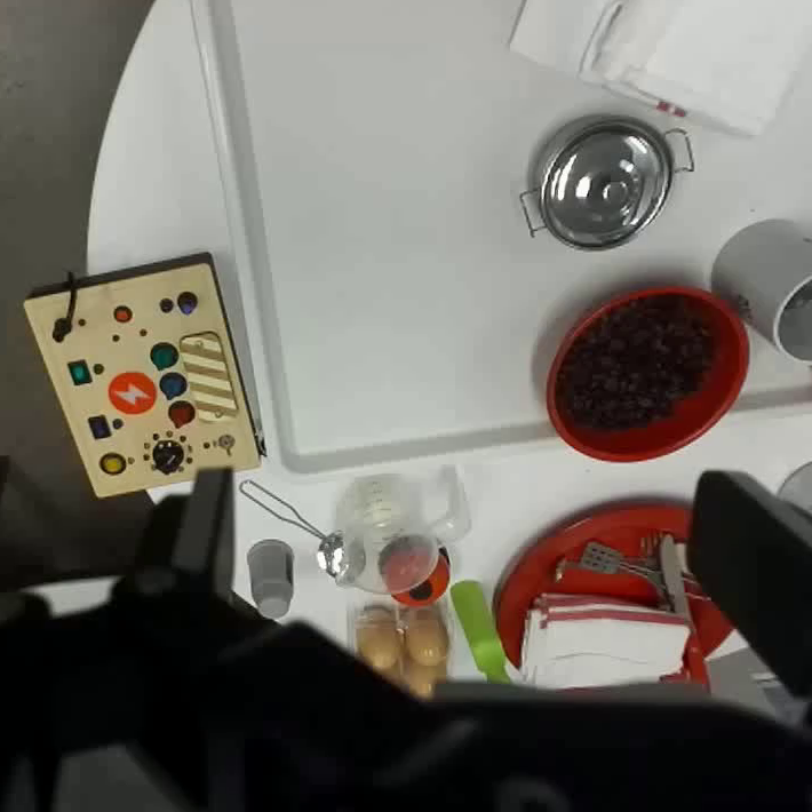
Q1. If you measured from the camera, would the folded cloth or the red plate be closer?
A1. The folded cloth.

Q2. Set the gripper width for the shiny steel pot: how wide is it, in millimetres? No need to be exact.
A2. 101 millimeters.

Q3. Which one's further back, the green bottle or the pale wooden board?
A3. The green bottle.

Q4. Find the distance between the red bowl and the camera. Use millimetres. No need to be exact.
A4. 699 millimeters.

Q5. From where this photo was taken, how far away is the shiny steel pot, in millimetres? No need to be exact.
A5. 618 millimeters.

